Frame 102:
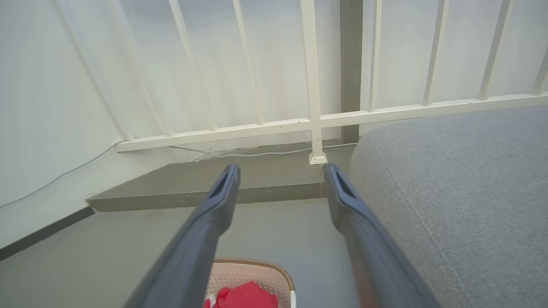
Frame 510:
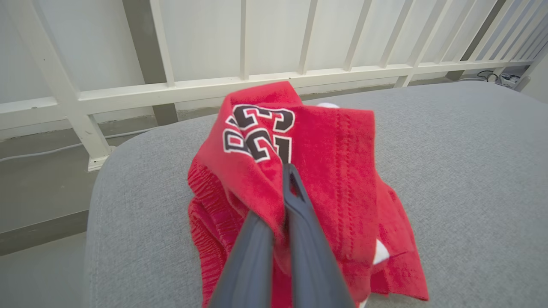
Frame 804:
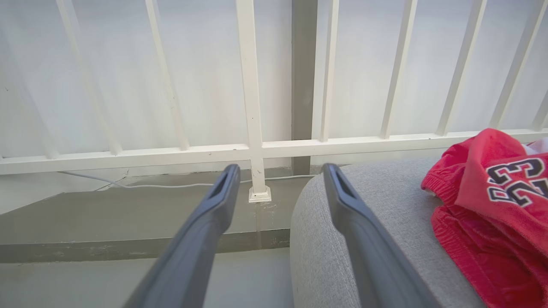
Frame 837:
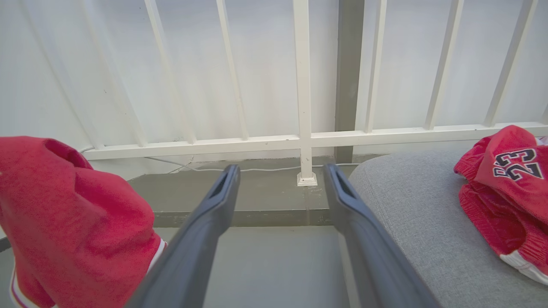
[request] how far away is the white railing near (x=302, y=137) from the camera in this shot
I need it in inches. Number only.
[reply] 27.1
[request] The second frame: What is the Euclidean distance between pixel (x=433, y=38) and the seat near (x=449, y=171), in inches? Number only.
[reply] 38.3
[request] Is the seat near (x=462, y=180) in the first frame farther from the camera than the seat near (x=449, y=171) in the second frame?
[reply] Yes
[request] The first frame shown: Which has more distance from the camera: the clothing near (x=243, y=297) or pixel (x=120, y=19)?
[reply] pixel (x=120, y=19)
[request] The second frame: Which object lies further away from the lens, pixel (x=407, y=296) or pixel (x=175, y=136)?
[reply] pixel (x=175, y=136)
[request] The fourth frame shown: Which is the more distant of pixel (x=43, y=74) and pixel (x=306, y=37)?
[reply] pixel (x=43, y=74)
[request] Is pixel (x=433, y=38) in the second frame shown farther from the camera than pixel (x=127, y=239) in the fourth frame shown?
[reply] Yes
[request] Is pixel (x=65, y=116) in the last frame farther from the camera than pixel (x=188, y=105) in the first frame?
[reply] No
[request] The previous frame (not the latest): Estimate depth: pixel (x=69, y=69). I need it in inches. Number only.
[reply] 26.9
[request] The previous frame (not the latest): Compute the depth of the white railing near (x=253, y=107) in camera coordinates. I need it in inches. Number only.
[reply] 21.7
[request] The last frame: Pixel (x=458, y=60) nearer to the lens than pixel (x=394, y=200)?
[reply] No
